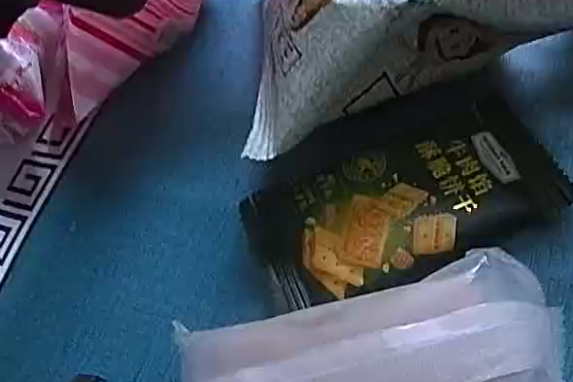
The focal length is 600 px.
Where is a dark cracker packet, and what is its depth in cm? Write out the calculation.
Pixel: (446, 182)
Endpoints: (270, 269), (534, 137)
Size in pixels = √((534 - 270)² + (269 - 137)²) = 295 px
Physical size ≈ 8.9 cm
Depth = focal length × physical size / size in pixels = 600 × 8.9 / 295 = 18.1 cm
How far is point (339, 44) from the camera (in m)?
0.155
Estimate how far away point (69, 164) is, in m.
0.206
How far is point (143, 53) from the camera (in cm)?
21.5
